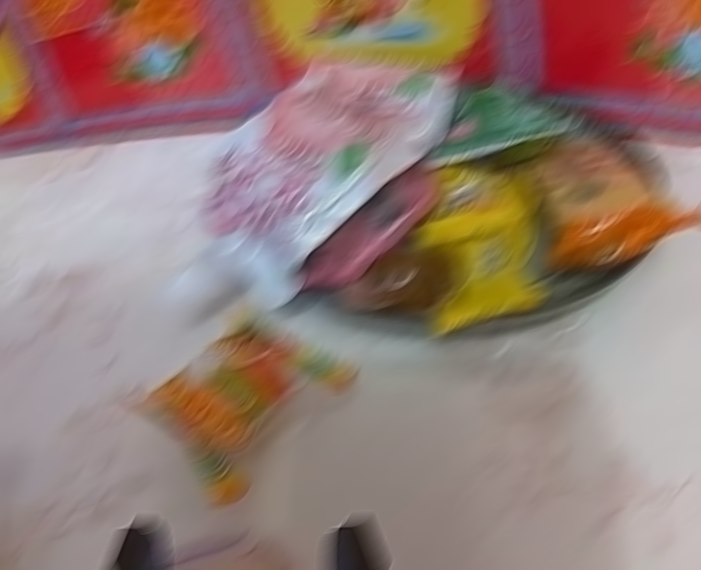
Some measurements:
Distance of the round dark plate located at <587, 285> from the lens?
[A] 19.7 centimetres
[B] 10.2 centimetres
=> A
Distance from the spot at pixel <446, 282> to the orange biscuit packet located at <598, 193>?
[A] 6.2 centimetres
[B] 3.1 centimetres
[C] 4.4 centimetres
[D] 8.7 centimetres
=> A
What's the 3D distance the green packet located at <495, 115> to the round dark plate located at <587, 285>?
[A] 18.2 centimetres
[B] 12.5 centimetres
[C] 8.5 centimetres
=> C
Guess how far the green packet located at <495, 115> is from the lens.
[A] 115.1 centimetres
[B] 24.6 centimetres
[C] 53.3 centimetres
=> B
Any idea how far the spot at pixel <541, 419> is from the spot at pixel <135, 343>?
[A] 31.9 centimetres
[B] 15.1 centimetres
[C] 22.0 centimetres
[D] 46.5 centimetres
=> B
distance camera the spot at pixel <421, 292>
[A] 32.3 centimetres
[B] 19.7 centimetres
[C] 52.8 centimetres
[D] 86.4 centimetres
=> B
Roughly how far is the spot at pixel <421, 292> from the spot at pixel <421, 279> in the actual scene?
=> 0.6 centimetres
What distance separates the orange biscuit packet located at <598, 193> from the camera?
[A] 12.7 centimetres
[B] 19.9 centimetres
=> B
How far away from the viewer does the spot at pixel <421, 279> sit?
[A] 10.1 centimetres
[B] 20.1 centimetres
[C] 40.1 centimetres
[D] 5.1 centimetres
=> B
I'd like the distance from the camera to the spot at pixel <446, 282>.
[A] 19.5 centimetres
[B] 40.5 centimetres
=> A
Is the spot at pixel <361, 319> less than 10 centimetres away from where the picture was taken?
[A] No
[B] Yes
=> A
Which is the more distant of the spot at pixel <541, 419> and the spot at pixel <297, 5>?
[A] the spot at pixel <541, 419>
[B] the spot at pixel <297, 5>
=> B
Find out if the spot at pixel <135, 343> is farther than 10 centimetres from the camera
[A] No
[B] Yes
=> B
